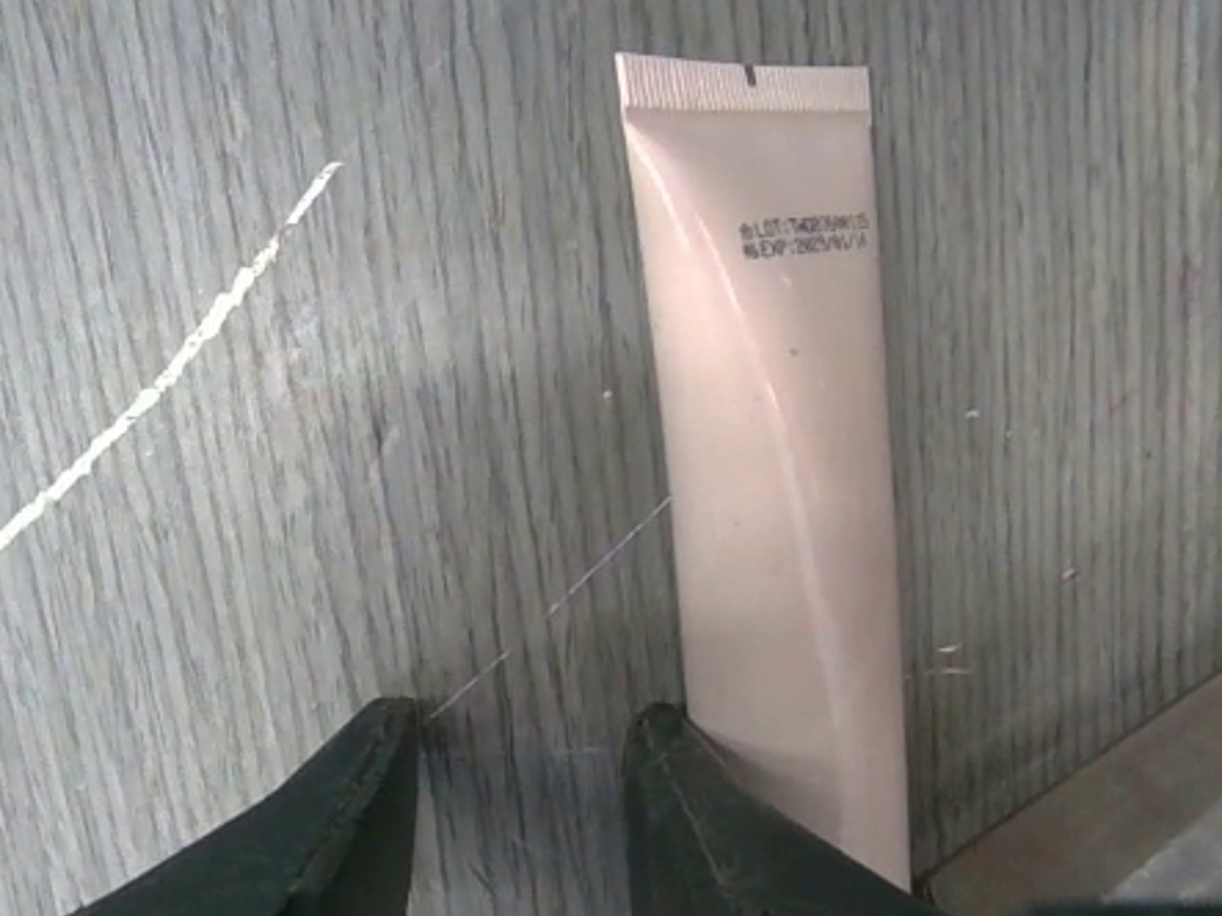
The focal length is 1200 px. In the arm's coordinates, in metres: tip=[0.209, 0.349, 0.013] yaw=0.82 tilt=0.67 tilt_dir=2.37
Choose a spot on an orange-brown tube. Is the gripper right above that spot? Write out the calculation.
Orange-brown tube: pixel (751, 153)
Where the gripper would land: (512, 720)
Gap right in the picture ≈ 0.024 m
Gap up in the picture ≈ 0.065 m
Picture right, in the arm's axes = (cos(yaw), sin(yaw)) = (cos(0.82), sin(0.82)) = (0.682, 0.731)
Picture up, in the arm's axes = (-sin(yaw), cos(yaw)) = (-0.731, 0.682)
Move = gap right · picture right + gap up · picture up = 0.024 · (0.682, 0.731) + 0.065 · (-0.731, 0.682) = (-0.031, 0.062) m
New position = tip + move = (0.209, 0.349) + (-0.031, 0.062) = (0.178, 0.411) m
Distance to move = √((-0.031)² + 0.062²) = 0.069 m
Lined up (within 0.02 m)? 0.069 ≥ 0.02, so no
